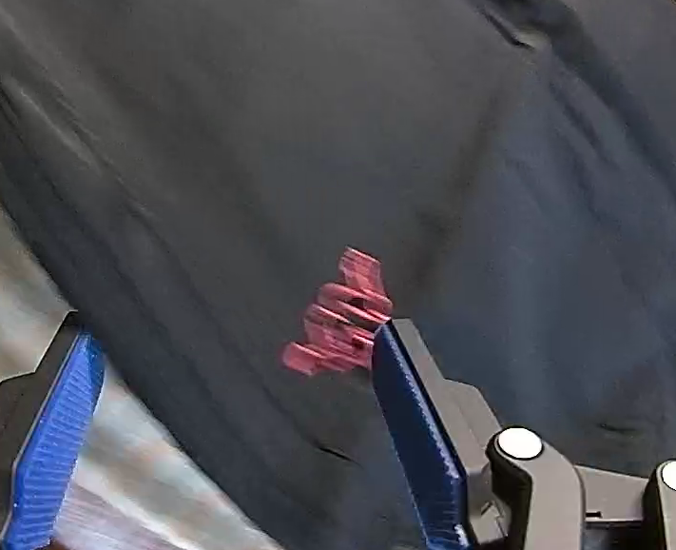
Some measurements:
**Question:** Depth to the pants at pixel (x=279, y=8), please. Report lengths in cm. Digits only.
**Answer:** 18.4

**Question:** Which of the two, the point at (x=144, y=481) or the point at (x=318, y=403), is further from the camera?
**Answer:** point at (x=318, y=403)

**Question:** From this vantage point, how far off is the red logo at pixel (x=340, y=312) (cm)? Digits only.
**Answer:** 16.9

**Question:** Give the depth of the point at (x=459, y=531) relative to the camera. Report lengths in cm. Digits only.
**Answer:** 7.3

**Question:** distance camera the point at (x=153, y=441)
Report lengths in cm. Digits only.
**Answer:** 13.7

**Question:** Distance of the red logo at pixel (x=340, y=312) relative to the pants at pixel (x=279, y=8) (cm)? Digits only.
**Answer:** 10.4

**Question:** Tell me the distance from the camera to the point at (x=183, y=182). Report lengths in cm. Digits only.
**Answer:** 15.4

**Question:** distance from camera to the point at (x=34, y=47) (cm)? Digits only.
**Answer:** 13.9

